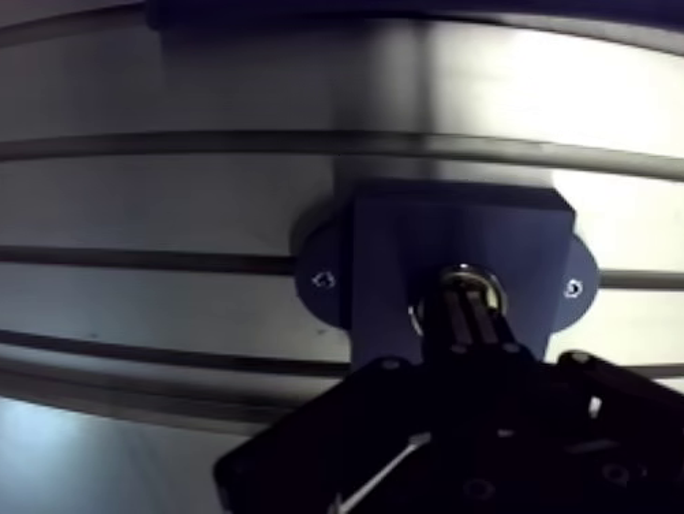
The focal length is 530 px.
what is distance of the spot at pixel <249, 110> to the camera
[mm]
179 mm, roughly.
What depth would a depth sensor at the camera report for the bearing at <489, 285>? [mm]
Around 171 mm.
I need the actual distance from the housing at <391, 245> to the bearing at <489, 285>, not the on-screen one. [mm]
It comes to 36 mm.
